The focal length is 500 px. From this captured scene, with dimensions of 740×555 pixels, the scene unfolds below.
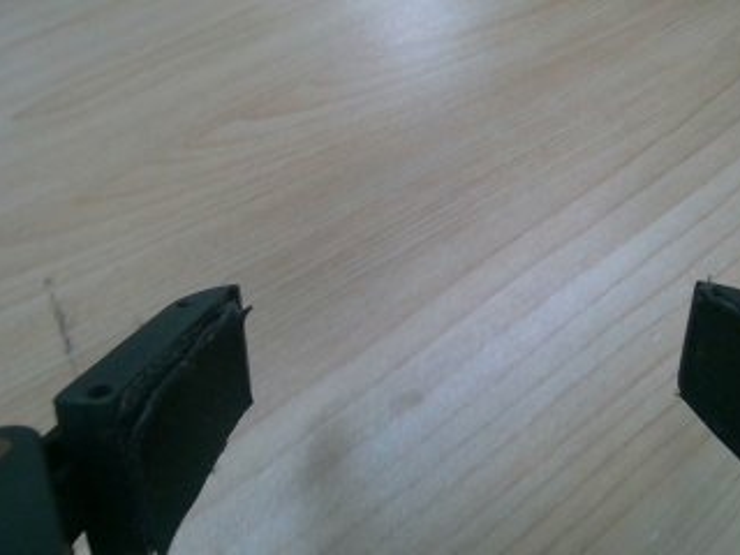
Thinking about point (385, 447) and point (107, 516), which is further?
point (385, 447)

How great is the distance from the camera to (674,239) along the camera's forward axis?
15.1cm

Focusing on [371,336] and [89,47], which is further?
[89,47]

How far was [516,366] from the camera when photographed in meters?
0.14

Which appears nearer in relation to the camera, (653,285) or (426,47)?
(653,285)

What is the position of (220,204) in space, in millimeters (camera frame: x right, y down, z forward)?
(-51, -25, 177)

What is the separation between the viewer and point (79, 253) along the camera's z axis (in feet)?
0.57

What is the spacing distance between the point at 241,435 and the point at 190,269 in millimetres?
57

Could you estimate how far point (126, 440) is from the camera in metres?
0.06

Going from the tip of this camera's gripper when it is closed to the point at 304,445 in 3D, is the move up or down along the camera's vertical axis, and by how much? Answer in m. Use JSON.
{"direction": "down", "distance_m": 0.037}

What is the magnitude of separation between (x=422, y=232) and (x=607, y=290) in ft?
0.20

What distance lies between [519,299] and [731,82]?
12.8 cm

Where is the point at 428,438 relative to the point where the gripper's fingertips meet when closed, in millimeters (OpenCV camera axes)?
(-3, 35, 19)

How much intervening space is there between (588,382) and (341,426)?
69 millimetres

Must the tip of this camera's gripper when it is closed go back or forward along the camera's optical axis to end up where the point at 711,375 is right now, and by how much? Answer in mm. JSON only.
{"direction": "back", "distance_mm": 31}

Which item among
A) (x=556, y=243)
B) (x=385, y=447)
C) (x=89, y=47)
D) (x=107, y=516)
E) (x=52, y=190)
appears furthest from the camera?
(x=89, y=47)

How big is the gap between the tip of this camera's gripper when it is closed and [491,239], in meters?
0.05

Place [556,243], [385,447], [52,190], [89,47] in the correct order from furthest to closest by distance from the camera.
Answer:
[89,47] → [52,190] → [556,243] → [385,447]

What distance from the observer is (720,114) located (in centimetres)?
17.2

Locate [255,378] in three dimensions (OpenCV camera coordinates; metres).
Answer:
(-0.032, 0.029, 0.146)

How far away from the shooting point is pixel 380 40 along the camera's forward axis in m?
0.21

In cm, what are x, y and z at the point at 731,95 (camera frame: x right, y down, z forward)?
(13.6, -6.8, 17.6)

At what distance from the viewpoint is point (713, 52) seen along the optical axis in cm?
18.7

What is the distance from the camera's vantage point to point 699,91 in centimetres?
17.8

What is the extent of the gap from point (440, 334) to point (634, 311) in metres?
0.06

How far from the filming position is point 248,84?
20.5 cm

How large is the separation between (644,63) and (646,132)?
3.7 cm
